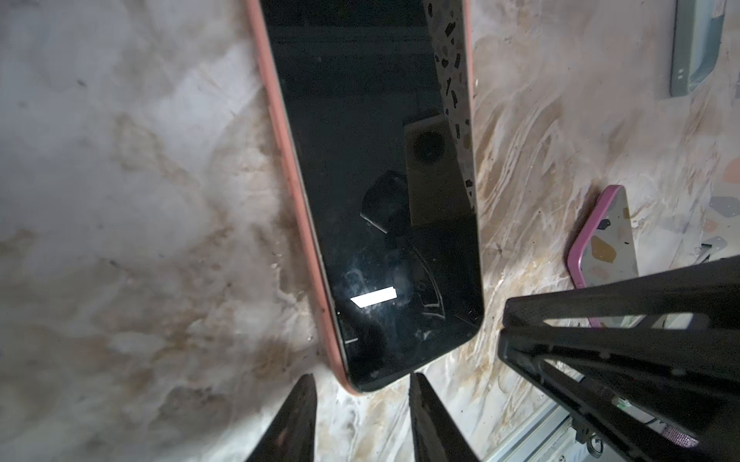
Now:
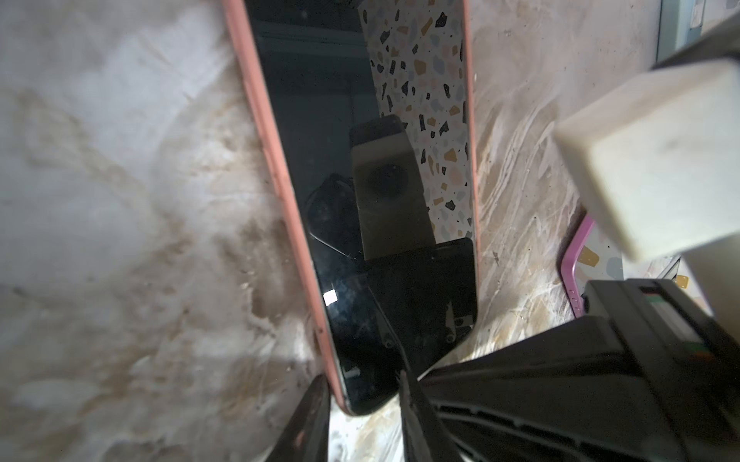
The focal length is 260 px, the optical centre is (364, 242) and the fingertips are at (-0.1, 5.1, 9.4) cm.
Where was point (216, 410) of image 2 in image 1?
[250, 368]
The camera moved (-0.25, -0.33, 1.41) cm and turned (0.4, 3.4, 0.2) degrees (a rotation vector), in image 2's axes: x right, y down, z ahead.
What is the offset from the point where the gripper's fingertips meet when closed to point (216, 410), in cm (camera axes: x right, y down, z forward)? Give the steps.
Same point in image 1: (250, 368)
Lens distortion: small
Corrected for the turn = (250, 368) rotated by (-0.4, -3.4, -0.2) degrees = (231, 374)
Disparity in y = 374 - 410 = -36 px
Pixels from centre = 374 - 242 = 132 px
Depth = (focal length × move down - pixels from centre × move ahead) / disparity = (260 × (-0.33) - 132 × 1.41) / (-36) = (-85.8 - 186.12) / (-36) = -271.92 / (-36) = 7.6 cm
Right of the camera ≈ -4.3 cm
Down from the camera ≈ 4.6 cm
From the fingertips = (right, down, depth) - fingertips = (-4.3, 4.6, 7.6) - (-0.1, 5.1, 9.4) = (-4.2, -0.5, -1.8) cm
If I closed now, would that point be between the fingertips? maybe
